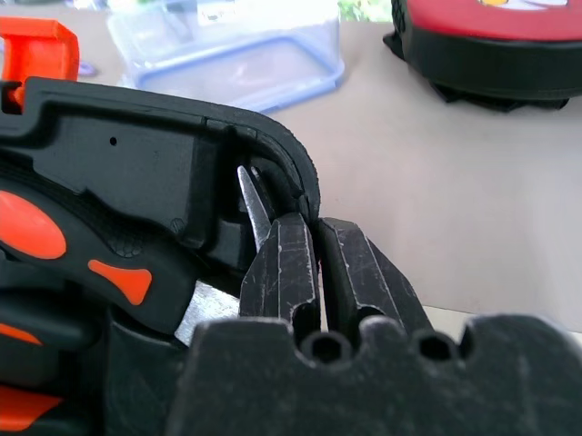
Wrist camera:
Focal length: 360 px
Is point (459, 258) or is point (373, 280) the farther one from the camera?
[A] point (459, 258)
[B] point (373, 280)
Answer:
A
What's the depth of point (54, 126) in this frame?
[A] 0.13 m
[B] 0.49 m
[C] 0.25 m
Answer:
A
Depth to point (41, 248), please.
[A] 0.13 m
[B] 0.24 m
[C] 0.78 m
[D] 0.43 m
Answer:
A
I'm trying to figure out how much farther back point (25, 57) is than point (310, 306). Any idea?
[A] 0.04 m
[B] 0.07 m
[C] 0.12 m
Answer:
B
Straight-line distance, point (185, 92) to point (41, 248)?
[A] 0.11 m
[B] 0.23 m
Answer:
B
